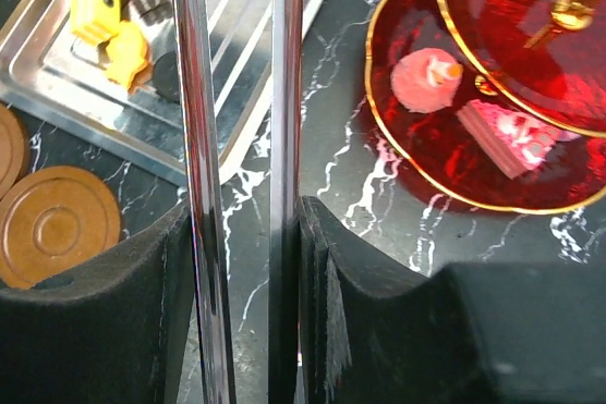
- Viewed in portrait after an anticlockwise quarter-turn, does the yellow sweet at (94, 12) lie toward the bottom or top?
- Bottom.
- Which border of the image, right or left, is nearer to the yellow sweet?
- Left.
